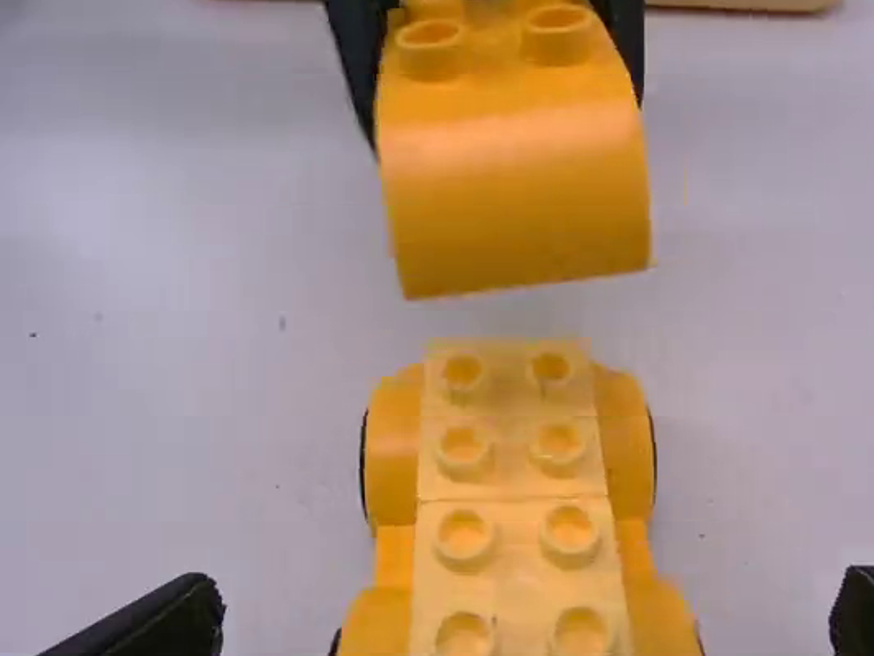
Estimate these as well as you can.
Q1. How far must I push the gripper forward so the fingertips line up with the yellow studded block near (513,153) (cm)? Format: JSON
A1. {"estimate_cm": 0.9}

